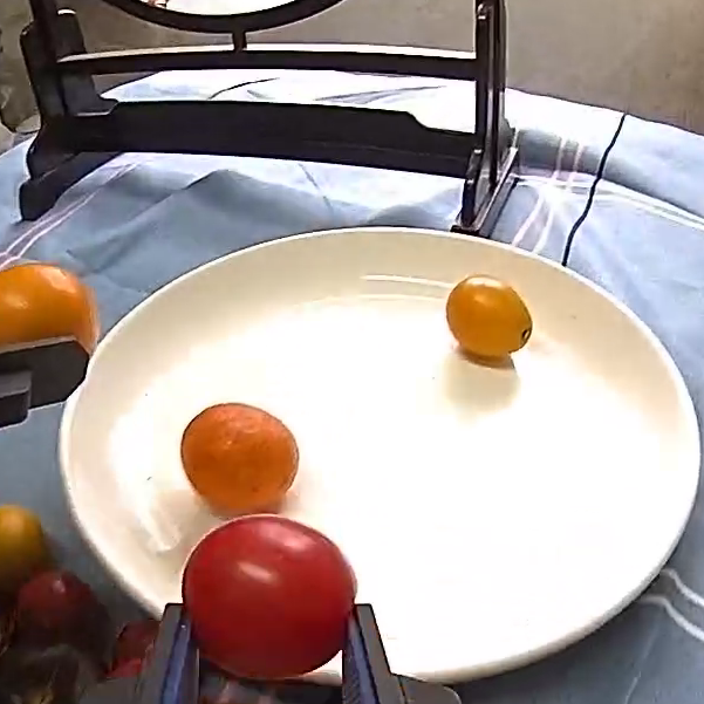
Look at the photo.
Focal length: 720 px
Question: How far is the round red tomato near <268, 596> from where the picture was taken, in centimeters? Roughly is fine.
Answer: It's 11 cm away.

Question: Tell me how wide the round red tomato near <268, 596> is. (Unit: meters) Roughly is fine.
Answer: I'd put it at 0.03 m.

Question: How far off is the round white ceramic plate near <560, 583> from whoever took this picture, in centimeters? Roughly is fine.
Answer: Around 23 cm.

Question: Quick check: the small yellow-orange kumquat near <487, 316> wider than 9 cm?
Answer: Nope.

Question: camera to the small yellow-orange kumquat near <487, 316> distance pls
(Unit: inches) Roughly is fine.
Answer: 12 in.

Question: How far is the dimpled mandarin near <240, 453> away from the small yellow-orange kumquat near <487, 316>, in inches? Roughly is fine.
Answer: It comes to 5 in.

